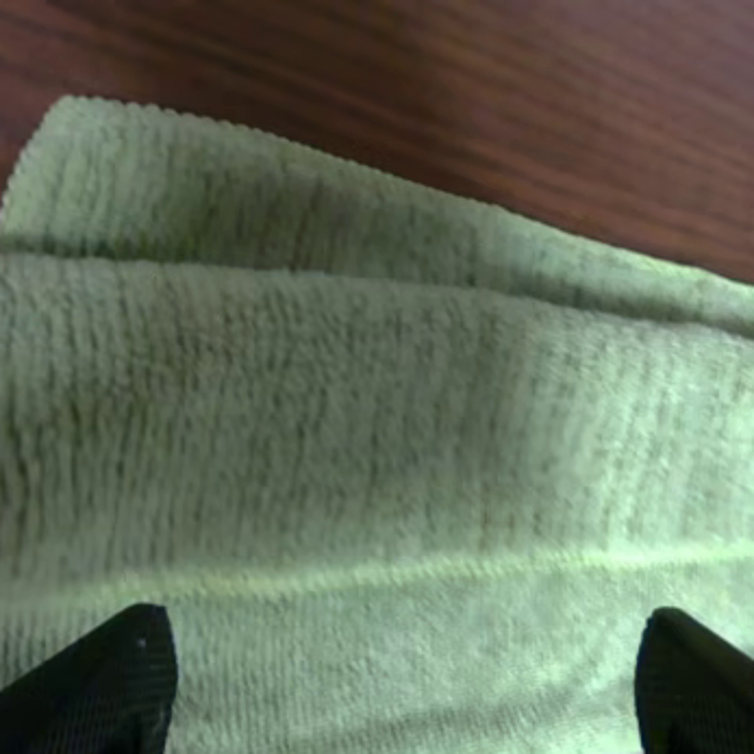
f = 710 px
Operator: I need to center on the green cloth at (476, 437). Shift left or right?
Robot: Right
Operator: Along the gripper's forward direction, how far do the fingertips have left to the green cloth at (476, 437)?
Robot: 5.7 centimeters
